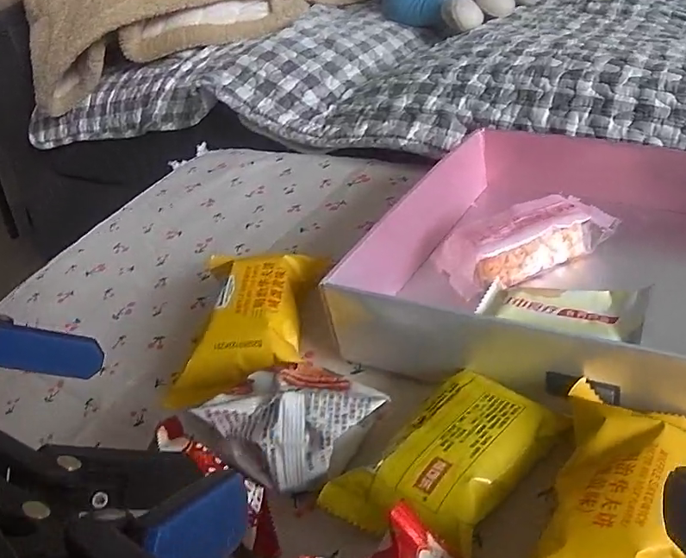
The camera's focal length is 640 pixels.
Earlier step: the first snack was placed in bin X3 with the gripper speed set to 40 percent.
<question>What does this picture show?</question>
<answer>It shows wrapped snacks scattered on a patterned cloth and inside an open pink and silver box, with gripper parts at the edge.</answer>
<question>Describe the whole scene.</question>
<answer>Several wrapped snacks in yellow, silver and red packaging lie on a pale cloth with a small cherry-like print, next to an open box with a pink inside that holds two more snacks. Behind them is a seat or bed covered with a grey and white checked quilt, with a tan fleecy item on it. Black and blue gripper parts show at the lower left.</answer>
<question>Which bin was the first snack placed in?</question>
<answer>Bin X3</answer>
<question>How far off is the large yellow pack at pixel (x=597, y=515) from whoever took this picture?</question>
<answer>17.3 cm</answer>
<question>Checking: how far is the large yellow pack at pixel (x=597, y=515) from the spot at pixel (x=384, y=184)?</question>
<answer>35.2 cm</answer>
